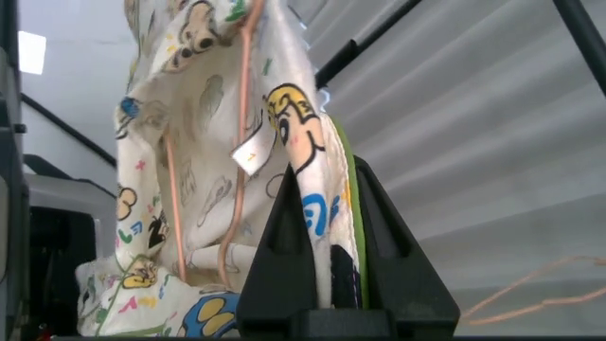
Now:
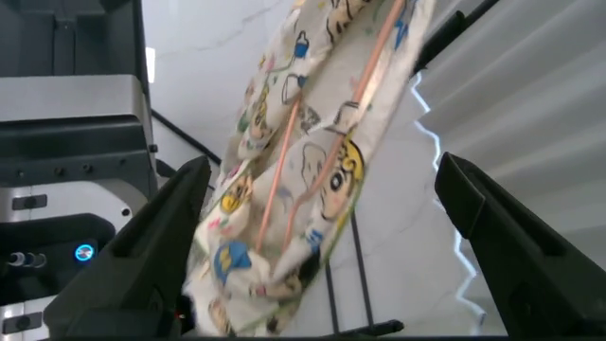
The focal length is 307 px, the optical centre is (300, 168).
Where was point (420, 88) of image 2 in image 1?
[327, 107]
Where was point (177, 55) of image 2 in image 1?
[71, 45]
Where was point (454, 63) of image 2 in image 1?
[354, 89]
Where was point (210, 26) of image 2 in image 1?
[114, 21]
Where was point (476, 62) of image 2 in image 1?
[372, 89]
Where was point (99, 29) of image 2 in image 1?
out of view
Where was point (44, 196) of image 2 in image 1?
out of view
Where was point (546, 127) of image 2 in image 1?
[423, 148]
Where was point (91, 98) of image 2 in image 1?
out of view
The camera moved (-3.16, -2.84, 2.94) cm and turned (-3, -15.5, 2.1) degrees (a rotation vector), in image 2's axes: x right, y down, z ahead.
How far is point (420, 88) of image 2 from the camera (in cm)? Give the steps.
Same point in image 1: (327, 107)
Lens distortion: small
With the camera's turn undone = (327, 107) rotated by (3, 15.5, -2.1) degrees = (413, 83)
Shift in x = 413 - 420 = -7 px, too small to triangulate
Depth by eye ≈ 158.9 cm
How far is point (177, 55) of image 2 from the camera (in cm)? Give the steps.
Same point in image 1: (71, 45)
Lens distortion: small
With the camera's turn undone = (71, 45) rotated by (3, 15.5, -2.1) degrees = (174, 51)
Shift in y = 51 - 55 = -4 px, too small to triangulate
Depth by eye ≈ 120.4 cm
